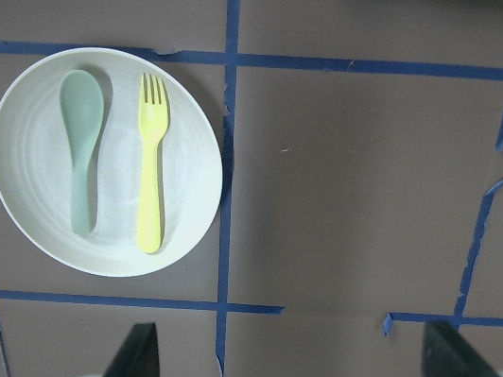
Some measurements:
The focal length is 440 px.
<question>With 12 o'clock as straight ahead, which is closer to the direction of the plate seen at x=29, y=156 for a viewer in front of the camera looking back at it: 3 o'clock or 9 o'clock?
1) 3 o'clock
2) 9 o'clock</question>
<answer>1</answer>
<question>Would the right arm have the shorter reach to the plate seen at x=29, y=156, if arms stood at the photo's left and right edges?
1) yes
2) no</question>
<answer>2</answer>
